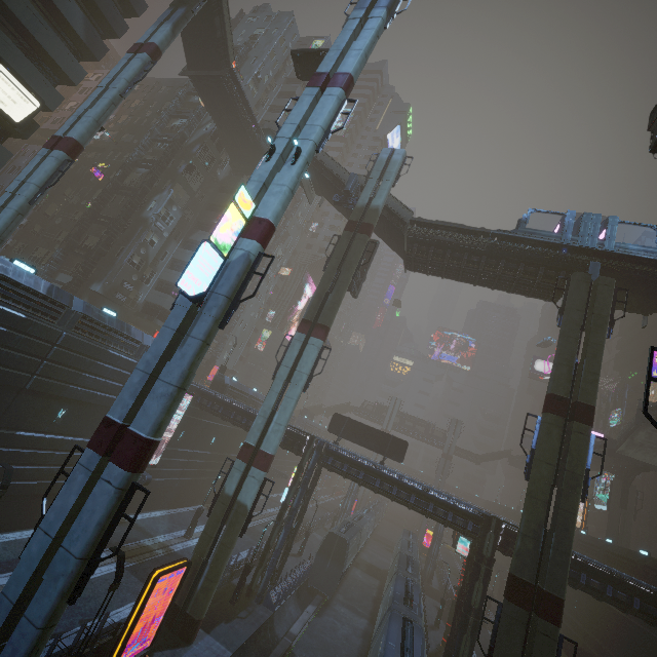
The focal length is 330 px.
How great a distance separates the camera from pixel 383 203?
1034 inches

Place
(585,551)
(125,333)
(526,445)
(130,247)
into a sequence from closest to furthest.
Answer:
(125,333), (130,247), (585,551), (526,445)

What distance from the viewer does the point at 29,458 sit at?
771 inches

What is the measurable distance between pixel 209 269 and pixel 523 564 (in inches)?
748

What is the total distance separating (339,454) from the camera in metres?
26.1

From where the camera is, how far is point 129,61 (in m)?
22.1

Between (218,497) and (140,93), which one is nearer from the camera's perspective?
(218,497)

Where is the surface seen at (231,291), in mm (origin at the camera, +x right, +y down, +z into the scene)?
(-3634, -1404, 12305)

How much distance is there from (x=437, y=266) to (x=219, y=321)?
1996 cm

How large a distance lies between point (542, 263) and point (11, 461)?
1410 inches

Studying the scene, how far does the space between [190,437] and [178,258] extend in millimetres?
20802

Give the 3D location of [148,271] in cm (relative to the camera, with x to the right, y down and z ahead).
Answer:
(-2058, -651, 3753)

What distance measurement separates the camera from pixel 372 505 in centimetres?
5503

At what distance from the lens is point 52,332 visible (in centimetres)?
1883

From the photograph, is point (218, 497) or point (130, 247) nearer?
point (218, 497)

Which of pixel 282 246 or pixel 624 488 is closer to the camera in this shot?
pixel 624 488

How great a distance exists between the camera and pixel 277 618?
78.3ft

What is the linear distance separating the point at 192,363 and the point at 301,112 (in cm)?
1254

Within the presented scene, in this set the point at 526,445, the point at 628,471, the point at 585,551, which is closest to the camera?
the point at 585,551

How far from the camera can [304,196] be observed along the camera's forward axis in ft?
193

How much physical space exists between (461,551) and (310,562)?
48.6 ft

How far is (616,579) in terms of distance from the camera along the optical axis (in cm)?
1967

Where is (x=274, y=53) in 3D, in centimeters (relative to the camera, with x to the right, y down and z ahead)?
(-717, -3655, 4372)
